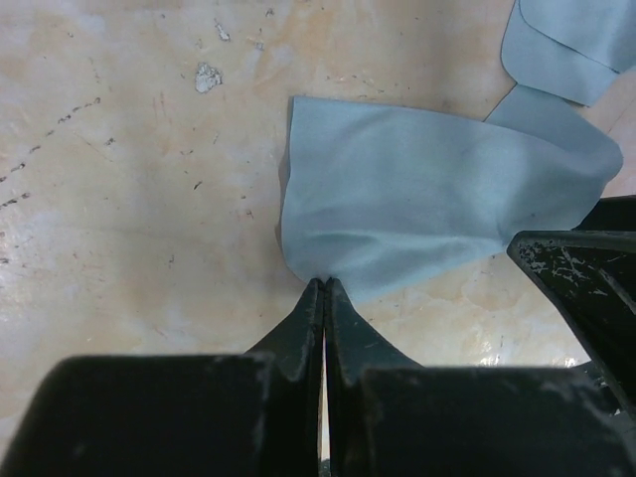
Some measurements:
In terms of distance from the camera, does pixel <285, 290> exceed pixel <272, 401>?
yep

What is the true 3D distance from pixel <272, 401> to pixel <291, 278>? No need to be exact.
It comes to 11cm.

Pick the nearer of pixel <51, 252> and pixel <291, 278>.
Pixel <51, 252>.

Let me know the depth of pixel <246, 110>. No need to be exact.
Estimated at 13cm.

